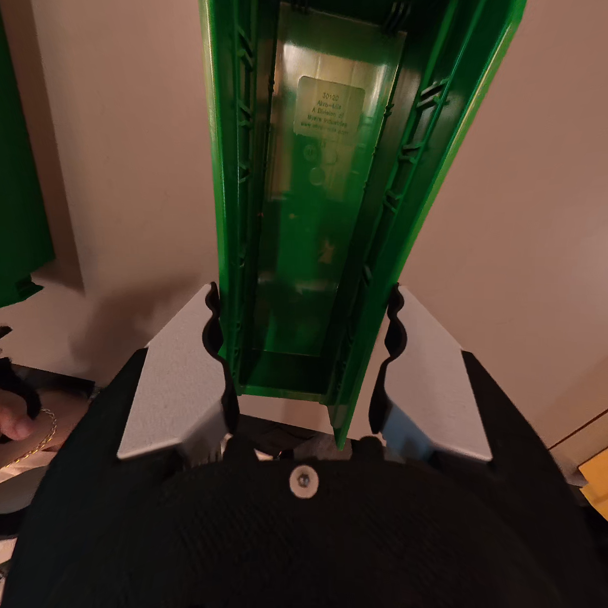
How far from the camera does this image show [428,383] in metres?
0.07

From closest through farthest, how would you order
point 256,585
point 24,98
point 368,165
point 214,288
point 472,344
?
point 256,585
point 214,288
point 368,165
point 24,98
point 472,344

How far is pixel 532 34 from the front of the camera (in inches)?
6.72

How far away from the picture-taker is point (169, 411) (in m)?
0.07

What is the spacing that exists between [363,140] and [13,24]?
0.25 m

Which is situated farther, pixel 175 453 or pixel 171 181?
pixel 171 181

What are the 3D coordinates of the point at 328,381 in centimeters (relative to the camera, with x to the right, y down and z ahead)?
(2.1, 6.7, 22.1)

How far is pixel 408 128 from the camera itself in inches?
5.07

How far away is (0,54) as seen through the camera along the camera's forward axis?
176mm

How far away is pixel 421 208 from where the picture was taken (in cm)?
11.1

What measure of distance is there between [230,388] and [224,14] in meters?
0.13

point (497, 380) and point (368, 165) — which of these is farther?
point (497, 380)

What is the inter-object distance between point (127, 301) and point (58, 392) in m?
0.18

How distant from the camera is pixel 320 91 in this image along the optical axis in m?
0.15

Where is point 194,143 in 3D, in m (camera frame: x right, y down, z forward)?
(-0.089, -0.131, 0.208)

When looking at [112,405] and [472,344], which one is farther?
[472,344]

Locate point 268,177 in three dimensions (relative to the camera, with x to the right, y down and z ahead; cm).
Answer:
(-2.4, -8.5, 17.1)

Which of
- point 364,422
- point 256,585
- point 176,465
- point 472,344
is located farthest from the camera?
point 364,422

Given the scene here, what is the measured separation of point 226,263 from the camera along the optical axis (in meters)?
0.13

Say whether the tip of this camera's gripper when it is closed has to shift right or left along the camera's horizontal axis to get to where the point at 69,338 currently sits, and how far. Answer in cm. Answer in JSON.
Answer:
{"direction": "left", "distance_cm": 29.2}

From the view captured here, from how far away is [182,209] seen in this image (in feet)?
0.77

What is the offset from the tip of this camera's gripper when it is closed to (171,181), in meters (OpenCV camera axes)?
(-0.116, -0.092, 0.071)

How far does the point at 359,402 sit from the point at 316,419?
7.3cm

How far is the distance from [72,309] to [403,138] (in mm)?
370

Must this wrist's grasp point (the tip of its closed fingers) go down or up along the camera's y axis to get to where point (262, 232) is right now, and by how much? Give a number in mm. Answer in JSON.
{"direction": "up", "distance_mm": 38}

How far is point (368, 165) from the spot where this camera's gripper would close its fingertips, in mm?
90

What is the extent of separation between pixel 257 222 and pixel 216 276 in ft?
0.38
